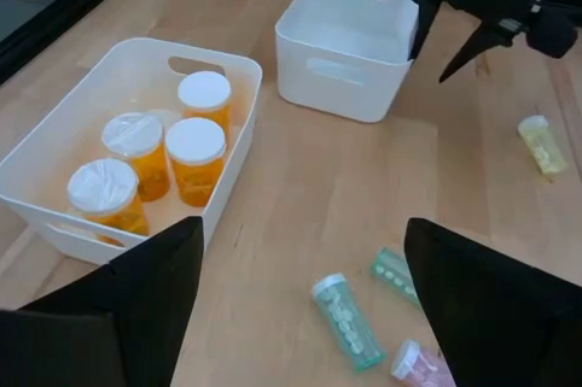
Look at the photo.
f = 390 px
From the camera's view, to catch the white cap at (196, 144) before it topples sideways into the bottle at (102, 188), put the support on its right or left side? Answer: left
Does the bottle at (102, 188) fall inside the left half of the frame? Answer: yes
